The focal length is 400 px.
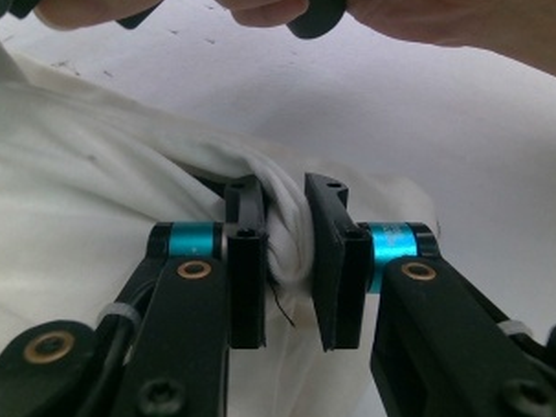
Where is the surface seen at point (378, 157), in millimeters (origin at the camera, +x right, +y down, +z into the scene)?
(42, -22, 171)

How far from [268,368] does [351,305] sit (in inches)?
1.28

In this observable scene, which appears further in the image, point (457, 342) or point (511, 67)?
point (511, 67)

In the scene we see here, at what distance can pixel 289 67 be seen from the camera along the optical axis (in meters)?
0.19

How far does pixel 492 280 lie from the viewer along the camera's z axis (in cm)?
14.3

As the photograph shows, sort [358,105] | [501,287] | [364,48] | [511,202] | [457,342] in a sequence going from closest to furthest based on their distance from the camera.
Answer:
[457,342] < [501,287] < [511,202] < [358,105] < [364,48]

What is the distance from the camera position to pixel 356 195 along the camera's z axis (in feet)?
0.48

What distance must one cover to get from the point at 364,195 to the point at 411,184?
0.03 meters

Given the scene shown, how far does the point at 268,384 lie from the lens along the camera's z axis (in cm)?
10.2

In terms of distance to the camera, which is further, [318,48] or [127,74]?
[318,48]

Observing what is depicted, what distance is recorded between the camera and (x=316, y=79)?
19.2 centimetres

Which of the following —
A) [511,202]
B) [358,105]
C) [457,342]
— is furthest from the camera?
[358,105]

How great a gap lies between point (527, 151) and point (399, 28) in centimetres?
9.1

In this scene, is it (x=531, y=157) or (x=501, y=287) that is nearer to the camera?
(x=501, y=287)

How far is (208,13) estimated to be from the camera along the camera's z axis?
20.8 cm

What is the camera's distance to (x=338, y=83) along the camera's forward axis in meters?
0.19

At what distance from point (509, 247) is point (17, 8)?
171 mm

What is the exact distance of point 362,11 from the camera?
0.14 meters

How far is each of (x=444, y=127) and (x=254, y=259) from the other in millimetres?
142

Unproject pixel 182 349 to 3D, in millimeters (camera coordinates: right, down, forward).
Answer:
(-13, 19, 53)

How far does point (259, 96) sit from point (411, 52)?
93mm

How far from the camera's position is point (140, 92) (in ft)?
0.55

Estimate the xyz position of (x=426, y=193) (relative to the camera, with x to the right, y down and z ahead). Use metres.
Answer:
(0.058, -0.006, 0.160)
